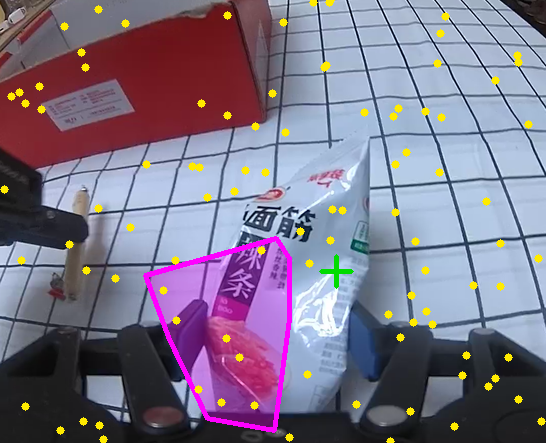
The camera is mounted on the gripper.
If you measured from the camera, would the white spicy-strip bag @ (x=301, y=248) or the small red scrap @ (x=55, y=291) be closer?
Of the white spicy-strip bag @ (x=301, y=248) and the small red scrap @ (x=55, y=291), the camera is closer to the white spicy-strip bag.
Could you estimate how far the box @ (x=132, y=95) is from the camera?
The camera sees the box @ (x=132, y=95) at a depth of 26.5cm.
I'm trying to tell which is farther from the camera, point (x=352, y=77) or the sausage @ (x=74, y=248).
Of point (x=352, y=77) and the sausage @ (x=74, y=248), the one sitting further away is point (x=352, y=77).
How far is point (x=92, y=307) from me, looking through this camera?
Point (x=92, y=307) lies at roughly 22.1cm from the camera.
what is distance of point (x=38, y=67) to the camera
In camera coordinates, point (x=38, y=67) has a depth of 23.1cm.
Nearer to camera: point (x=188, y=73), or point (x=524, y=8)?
Of the two, point (x=188, y=73) and point (x=524, y=8), the one nearest the camera is point (x=188, y=73).
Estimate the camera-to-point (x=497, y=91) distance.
From the viewpoint of this photo, point (x=497, y=91) is 26.8cm away.
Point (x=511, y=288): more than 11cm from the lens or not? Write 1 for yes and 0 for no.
1
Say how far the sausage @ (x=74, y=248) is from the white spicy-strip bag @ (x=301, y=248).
distance from the sausage @ (x=74, y=248) to the white spicy-strip bag @ (x=301, y=248) is roughly 16.1cm
